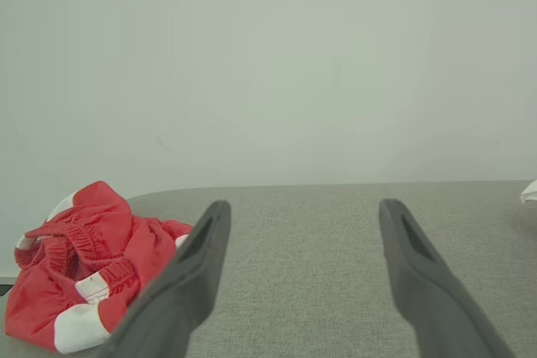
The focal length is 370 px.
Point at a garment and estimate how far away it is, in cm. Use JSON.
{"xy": [91, 256], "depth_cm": 33.2}
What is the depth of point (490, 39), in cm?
56.6
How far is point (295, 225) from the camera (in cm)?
40.0
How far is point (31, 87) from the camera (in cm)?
65.3
